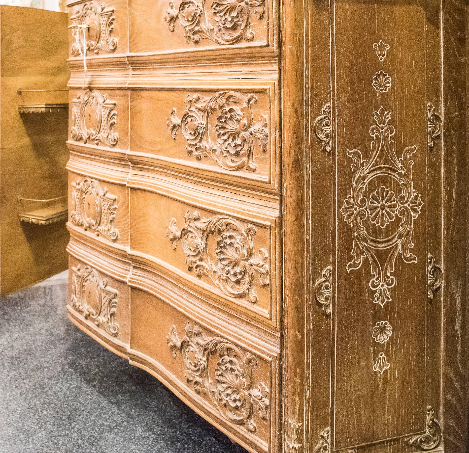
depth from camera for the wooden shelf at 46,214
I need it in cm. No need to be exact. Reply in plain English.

In this image, the depth of the wooden shelf at 46,214 is roughly 321 cm.

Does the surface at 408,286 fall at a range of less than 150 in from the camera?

yes

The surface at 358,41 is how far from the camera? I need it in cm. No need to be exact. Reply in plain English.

The surface at 358,41 lies at roughly 166 cm from the camera.

